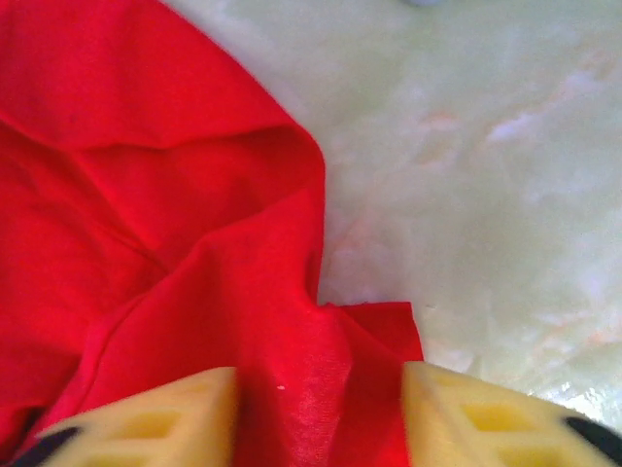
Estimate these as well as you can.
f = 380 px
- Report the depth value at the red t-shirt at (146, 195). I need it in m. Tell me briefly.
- Looks like 0.124 m.
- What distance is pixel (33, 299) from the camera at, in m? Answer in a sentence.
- Its depth is about 0.125 m.
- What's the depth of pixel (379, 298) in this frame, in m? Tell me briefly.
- Around 0.125 m.
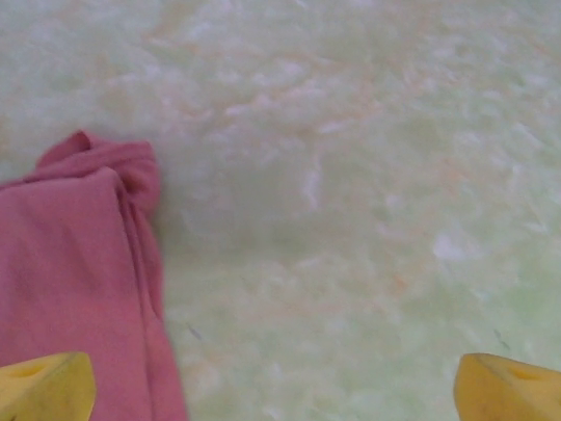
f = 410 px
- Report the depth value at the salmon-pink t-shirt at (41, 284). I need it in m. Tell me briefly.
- Looks like 0.225 m.
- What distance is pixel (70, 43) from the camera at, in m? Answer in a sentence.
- Its depth is about 0.319 m.
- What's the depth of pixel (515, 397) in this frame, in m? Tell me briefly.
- Around 0.072 m.
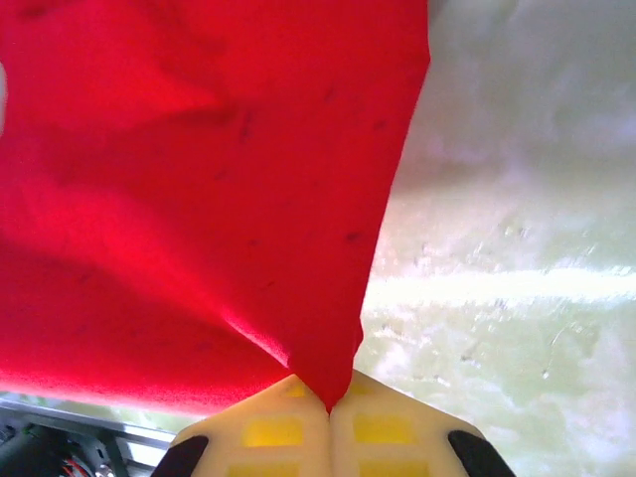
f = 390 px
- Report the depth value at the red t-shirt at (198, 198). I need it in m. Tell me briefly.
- Looks like 0.190 m.
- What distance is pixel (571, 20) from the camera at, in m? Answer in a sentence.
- Its depth is about 0.123 m.
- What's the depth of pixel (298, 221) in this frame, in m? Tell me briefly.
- Around 0.172 m.
